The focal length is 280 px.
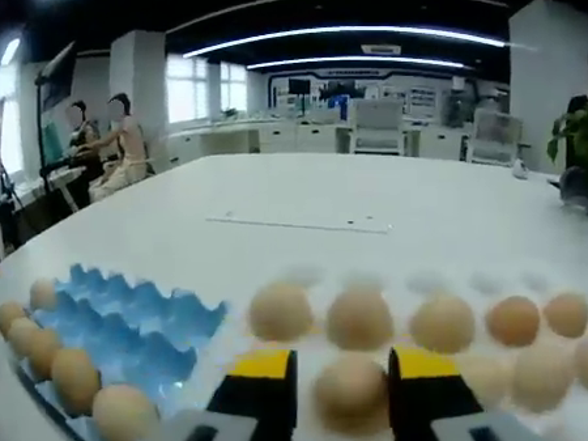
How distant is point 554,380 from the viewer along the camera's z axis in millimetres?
73

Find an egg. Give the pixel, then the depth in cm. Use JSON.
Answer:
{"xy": [350, 390], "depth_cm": 10.5}

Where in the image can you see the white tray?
[562,428]

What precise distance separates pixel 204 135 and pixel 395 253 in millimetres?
3112

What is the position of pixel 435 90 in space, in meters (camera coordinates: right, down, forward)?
(2.898, -2.809, 4.799)

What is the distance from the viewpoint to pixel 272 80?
570.8cm

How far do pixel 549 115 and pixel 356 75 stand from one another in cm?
420.8

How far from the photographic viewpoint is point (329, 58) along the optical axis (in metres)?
5.146

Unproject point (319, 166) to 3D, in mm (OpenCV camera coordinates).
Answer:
(69, -149, 753)

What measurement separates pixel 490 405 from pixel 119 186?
91.45 inches

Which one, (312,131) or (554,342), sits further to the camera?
(312,131)

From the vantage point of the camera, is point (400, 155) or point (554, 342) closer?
point (554, 342)

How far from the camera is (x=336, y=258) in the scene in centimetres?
30.0

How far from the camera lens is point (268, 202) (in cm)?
49.4

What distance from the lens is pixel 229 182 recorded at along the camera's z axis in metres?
0.653

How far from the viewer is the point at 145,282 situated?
216mm

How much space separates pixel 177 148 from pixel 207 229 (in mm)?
3143

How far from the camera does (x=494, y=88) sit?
13.977 ft

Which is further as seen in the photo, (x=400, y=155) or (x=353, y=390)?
(x=400, y=155)
